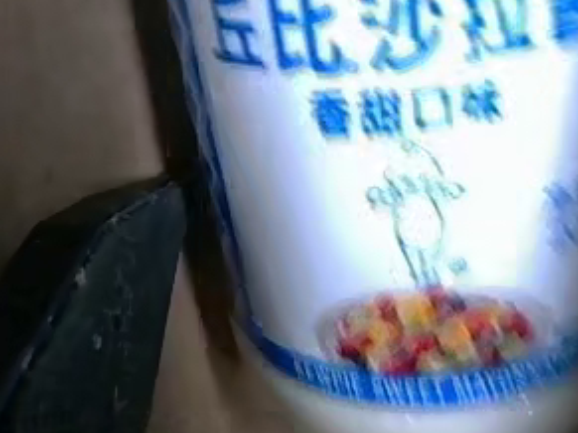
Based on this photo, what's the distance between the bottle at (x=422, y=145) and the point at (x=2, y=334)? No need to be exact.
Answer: Approx. 4 cm
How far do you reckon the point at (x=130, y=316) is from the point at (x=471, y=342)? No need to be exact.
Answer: Approx. 4 cm
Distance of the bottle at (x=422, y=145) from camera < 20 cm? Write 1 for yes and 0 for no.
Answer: 1
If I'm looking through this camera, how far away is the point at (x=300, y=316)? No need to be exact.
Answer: Approx. 10 cm
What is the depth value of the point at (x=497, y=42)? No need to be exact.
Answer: Approx. 7 cm
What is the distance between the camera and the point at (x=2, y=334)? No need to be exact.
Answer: Approx. 7 cm
